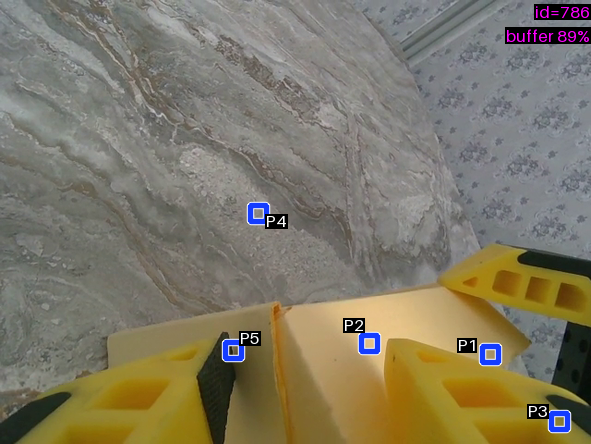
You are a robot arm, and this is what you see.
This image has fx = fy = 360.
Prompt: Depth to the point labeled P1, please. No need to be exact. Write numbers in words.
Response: one hundred forty-nine millimetres

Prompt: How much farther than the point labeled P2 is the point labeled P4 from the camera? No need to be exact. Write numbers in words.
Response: one hundred forty-one millimetres

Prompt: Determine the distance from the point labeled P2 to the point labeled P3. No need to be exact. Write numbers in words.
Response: fifty-four millimetres

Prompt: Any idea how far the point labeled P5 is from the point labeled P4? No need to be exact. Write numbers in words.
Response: one hundred fifty-three millimetres

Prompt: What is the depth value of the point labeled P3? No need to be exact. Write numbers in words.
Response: fifty-five millimetres

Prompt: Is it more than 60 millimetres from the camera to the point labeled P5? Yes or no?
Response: yes

